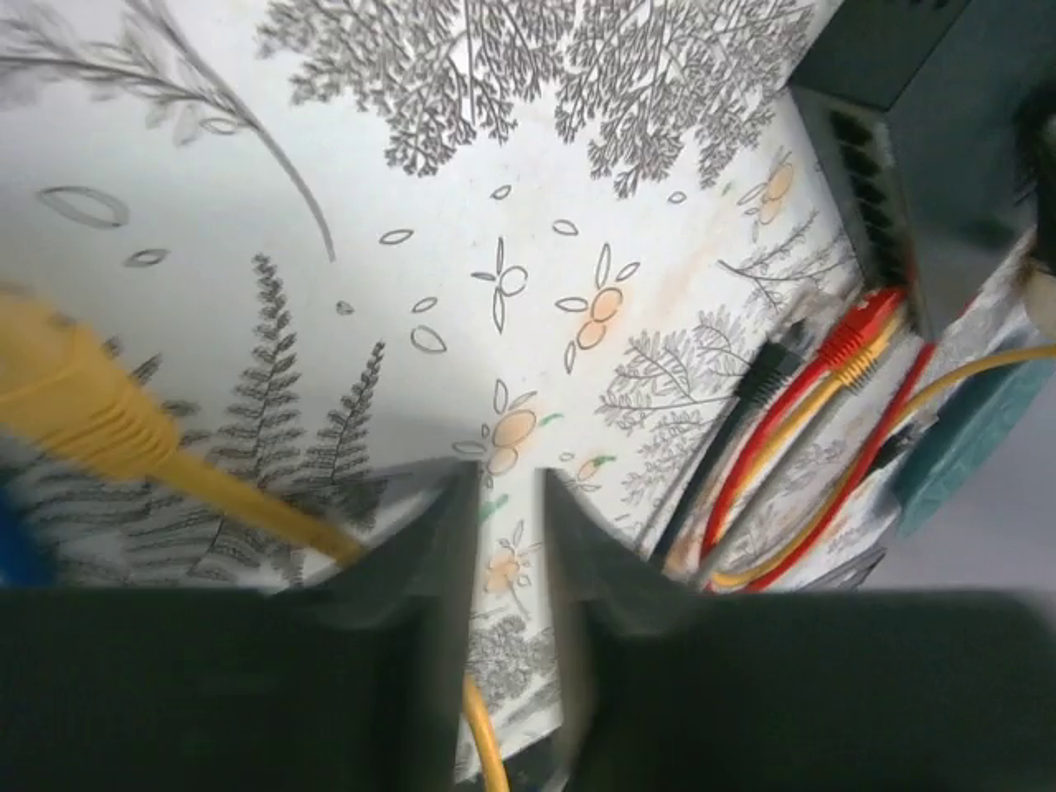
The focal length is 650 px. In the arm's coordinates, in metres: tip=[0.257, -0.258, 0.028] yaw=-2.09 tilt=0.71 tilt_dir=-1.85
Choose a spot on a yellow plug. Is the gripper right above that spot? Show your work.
Yellow plug: at (68, 400)
Where the gripper would land: (482, 455)
Gap right in the picture ≈ -0.068 m
Gap up in the picture ≈ 0.057 m
Picture right, in the arm's axes = (cos(yaw), sin(yaw)) = (cos(-2.09), sin(-2.09)) = (-0.496, -0.868)
Picture up, in the arm's axes = (-sin(yaw), cos(yaw)) = (0.868, -0.496)
Move = gap right × picture right + gap up × picture up = -0.068 × (-0.496, -0.868) + 0.057 × (0.868, -0.496) = (0.083, 0.031) m
New position = tip + move = (0.257, -0.258) + (0.083, 0.031) = (0.340, -0.227) m
Distance to move = √(0.083² + 0.031²) = 0.089 m
Lined up (within 0.02 m)? 0.089 ≥ 0.02, so no
